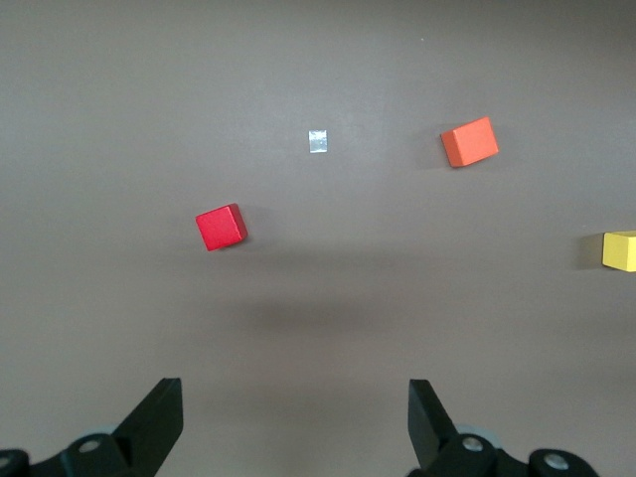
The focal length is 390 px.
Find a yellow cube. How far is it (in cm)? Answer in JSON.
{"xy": [619, 243], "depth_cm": 54.6}
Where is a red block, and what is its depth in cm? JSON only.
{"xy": [222, 226], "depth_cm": 50.1}
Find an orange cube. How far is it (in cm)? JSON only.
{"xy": [469, 143], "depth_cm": 49.7}
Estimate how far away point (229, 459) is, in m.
0.613
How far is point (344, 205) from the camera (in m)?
0.553
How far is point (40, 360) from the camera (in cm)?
57.9
